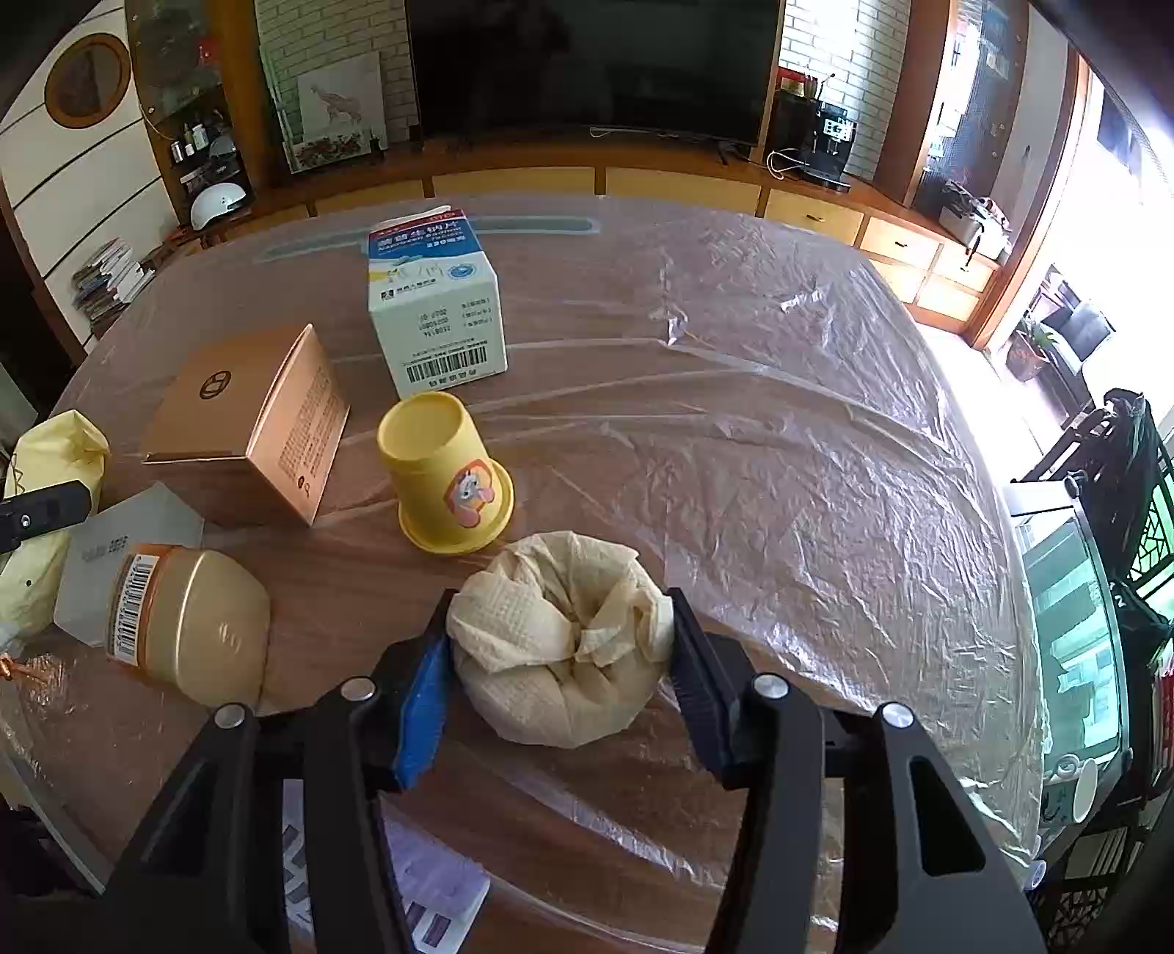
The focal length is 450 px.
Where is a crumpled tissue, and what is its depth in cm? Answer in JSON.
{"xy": [562, 639], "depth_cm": 10.0}
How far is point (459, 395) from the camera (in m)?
0.171
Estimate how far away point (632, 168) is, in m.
1.190
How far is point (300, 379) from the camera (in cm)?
12.7
